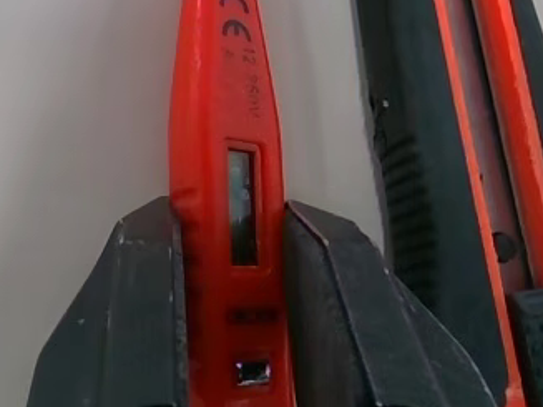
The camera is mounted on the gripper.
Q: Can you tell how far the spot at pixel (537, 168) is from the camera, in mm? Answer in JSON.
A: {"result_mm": 114}
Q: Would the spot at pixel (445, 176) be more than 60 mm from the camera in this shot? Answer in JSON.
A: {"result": true}
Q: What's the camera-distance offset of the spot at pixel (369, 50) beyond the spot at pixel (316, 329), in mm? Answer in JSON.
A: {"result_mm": 34}
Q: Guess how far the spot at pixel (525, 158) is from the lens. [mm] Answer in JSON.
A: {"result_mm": 115}
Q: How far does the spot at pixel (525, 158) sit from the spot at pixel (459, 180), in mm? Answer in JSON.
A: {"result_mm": 17}
